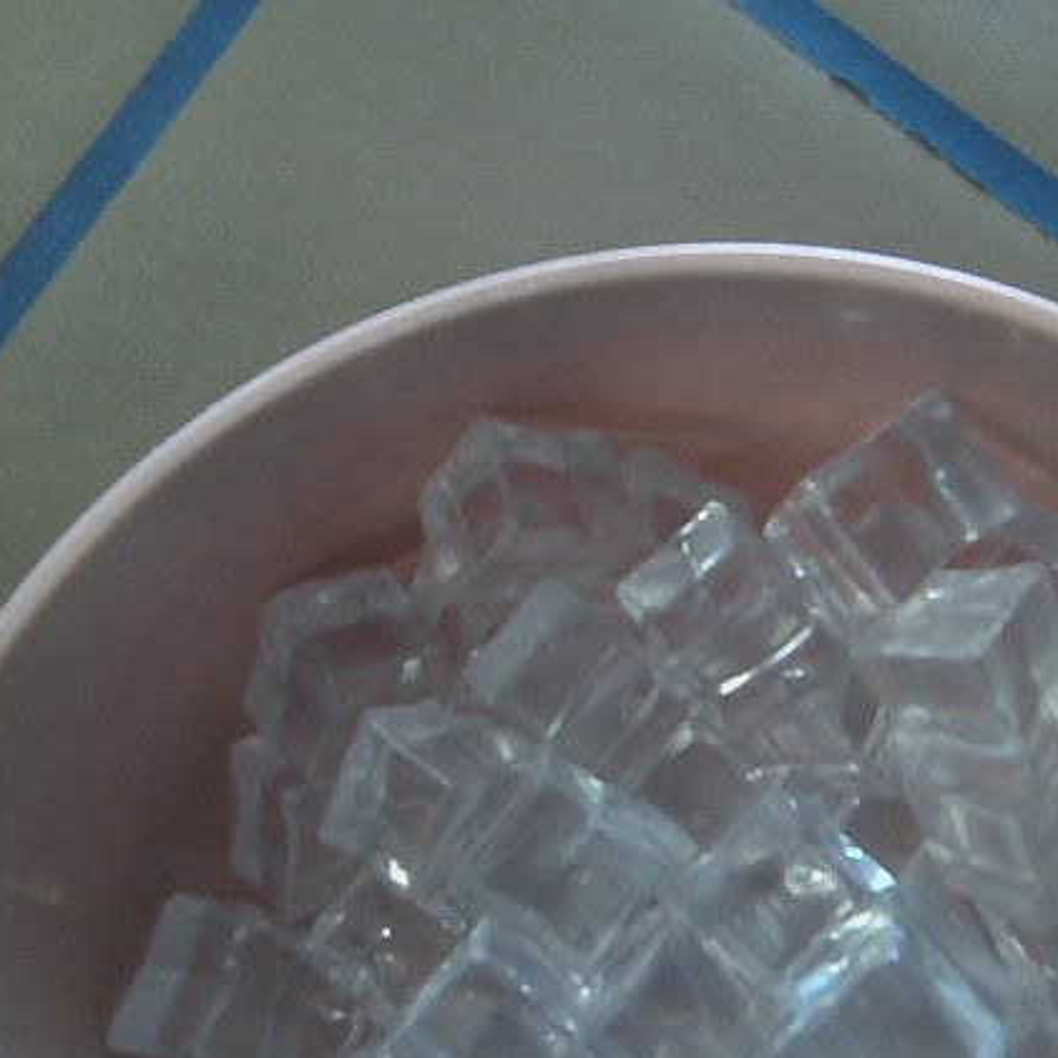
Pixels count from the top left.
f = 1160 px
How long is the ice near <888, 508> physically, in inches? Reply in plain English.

Probably 1.2 in.

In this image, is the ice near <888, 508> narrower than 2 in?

yes

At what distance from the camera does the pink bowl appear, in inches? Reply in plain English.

About 6.1 in.

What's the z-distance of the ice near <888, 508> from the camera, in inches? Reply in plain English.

6.4 in from the camera.

